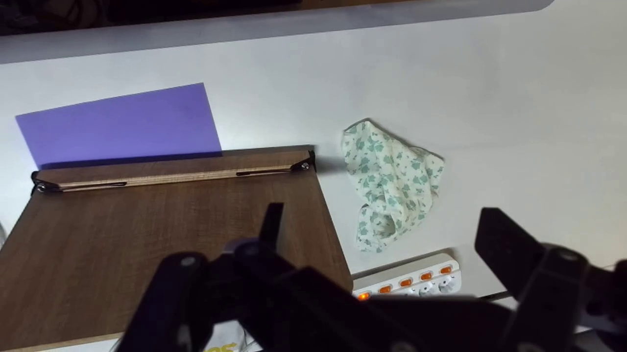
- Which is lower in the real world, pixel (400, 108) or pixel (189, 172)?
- Pixel (400, 108)
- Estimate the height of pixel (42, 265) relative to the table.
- 159 mm
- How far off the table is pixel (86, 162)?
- 0 mm
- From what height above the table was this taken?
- 575 mm
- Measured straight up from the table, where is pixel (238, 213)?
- 116 mm
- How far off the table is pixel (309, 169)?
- 42 mm
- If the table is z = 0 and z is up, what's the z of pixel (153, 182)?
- 45 mm
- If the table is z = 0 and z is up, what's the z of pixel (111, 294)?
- 208 mm
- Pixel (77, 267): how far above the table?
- 168 mm
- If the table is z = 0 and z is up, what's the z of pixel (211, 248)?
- 168 mm
